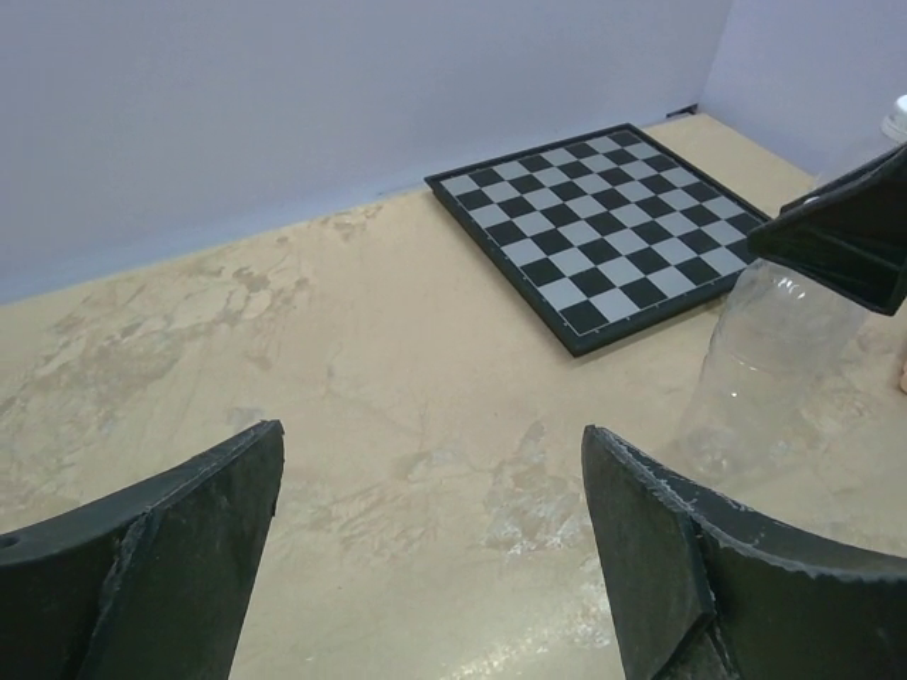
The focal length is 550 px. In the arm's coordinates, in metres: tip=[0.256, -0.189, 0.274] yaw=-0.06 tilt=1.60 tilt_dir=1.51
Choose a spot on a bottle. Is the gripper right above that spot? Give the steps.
Bottle: at (785, 326)
Spot straight below the gripper: (454, 676)
Error right in the image ≈ 0.191 m
Error up in the image ≈ 0.138 m
Image right, in the arm's axes = (cos(yaw), sin(yaw)) = (cos(-0.06), sin(-0.06)) = (0.998, -0.060)
Image up, in the arm's axes = (-sin(yaw), cos(yaw)) = (0.060, 0.998)
Move = error right × image right + error up × image up = 0.191 × (0.998, -0.060) + 0.138 × (0.060, 0.998) = (0.199, 0.126) m
New position = tip + move = (0.256, -0.189) + (0.199, 0.126) = (0.455, -0.063) m
Length of the move = √(0.199² + 0.126²) = 0.236 m
Lined up (within 0.02 m)? 0.236 ≥ 0.02, so no
